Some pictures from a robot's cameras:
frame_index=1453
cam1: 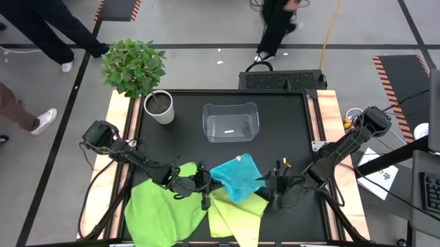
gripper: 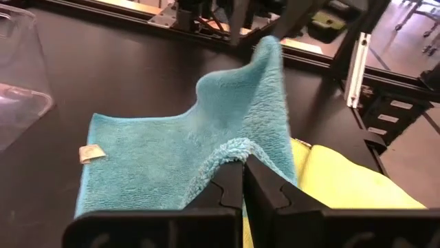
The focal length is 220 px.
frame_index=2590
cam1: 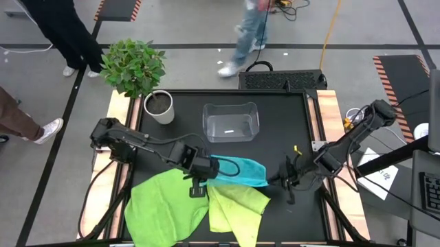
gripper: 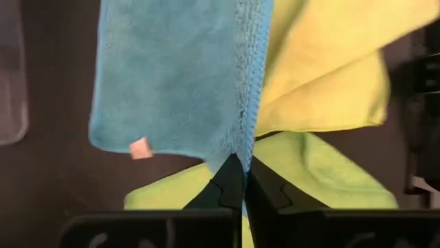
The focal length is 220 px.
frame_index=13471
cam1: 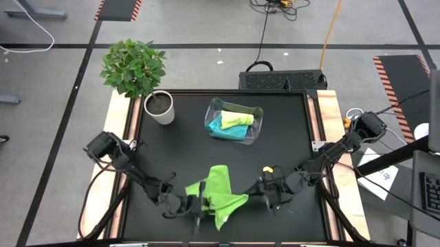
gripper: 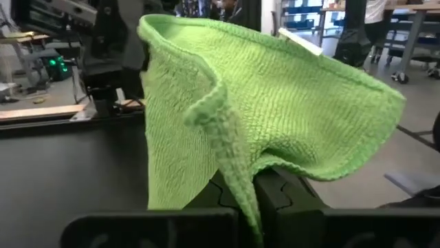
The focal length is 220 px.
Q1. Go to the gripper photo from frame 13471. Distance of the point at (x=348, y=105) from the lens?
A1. ~11.5 centimeters

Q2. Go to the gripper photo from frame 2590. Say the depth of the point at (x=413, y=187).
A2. ~28.1 centimeters

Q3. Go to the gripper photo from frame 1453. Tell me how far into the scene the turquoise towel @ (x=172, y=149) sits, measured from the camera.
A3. ~27.1 centimeters

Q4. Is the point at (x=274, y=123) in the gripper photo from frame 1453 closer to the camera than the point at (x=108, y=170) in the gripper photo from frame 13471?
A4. Yes

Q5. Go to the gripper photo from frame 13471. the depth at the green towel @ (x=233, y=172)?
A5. ~8.2 centimeters

